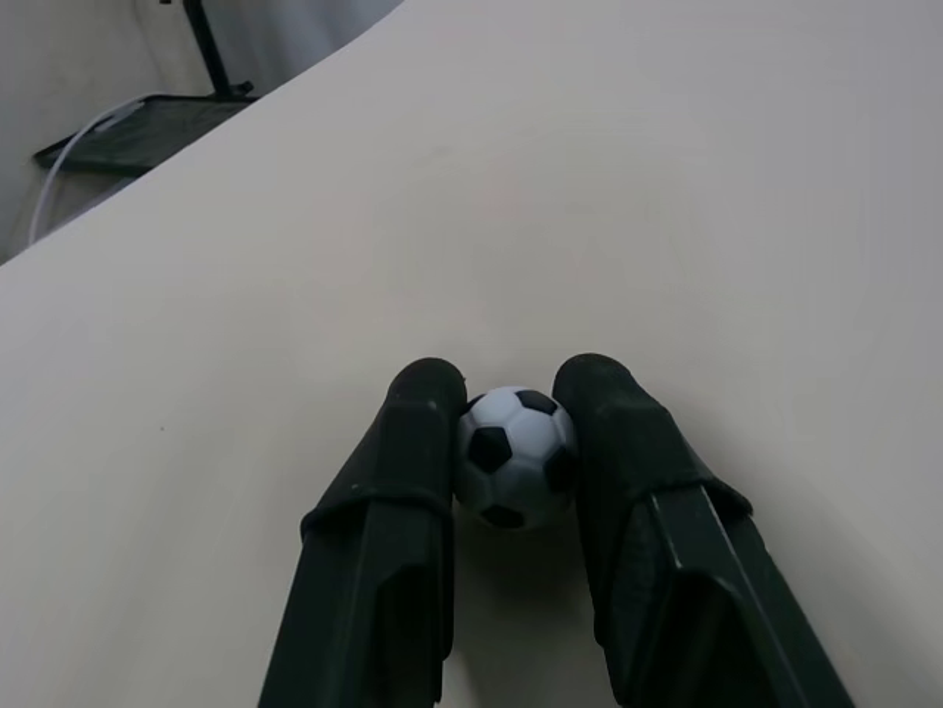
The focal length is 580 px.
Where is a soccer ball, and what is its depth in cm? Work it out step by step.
Location: (514, 455)
Opposite edges: (512, 529), (521, 387)
Span in pixels = sqrt((521 - 512)^2 + (529 - 387)^2) = 142 px
Physical span ≈ 2.0 cm
Distance = focal length * physical span / span in pixels = 580 * 2.0 / 142 = 8.2 cm
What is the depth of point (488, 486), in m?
0.080
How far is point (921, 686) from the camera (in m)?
0.074
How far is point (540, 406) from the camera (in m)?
0.084
